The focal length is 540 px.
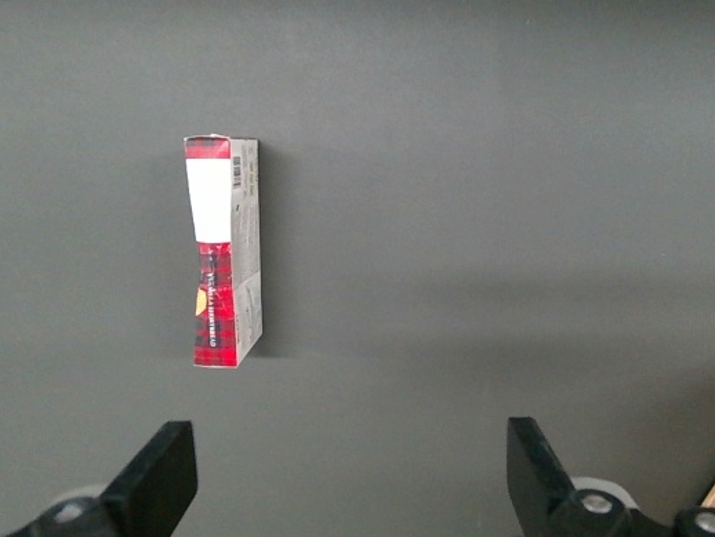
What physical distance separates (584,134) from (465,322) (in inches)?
8.75

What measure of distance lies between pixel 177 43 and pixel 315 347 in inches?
12.93

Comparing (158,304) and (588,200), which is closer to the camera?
(588,200)

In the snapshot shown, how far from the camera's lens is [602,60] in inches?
19.30

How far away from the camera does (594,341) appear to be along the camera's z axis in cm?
55.5

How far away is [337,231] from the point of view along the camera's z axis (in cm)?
54.3

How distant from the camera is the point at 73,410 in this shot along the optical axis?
600mm

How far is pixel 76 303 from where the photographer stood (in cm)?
57.2

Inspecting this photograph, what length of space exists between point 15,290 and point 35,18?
270mm

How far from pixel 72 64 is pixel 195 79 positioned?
118 millimetres

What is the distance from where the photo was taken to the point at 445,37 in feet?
1.623

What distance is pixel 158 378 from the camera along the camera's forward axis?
1.927 ft

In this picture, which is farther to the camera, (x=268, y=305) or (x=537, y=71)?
(x=268, y=305)

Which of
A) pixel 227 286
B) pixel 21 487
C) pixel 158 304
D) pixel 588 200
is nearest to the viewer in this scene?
pixel 227 286

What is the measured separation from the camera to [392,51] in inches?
19.71

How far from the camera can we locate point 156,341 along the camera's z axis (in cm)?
57.8

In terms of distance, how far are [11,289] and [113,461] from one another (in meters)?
0.237

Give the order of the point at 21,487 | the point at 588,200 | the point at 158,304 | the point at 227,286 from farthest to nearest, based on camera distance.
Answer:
the point at 21,487 → the point at 158,304 → the point at 588,200 → the point at 227,286

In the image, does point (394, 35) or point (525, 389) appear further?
point (525, 389)

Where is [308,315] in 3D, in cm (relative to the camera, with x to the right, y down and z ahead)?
(-5.1, 4.9, 56.5)

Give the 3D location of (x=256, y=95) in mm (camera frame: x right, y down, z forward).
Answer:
(-97, -166, 516)

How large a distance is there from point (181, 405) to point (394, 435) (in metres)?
0.237

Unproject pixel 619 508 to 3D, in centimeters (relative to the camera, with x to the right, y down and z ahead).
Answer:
(4.7, 4.3, 9.5)
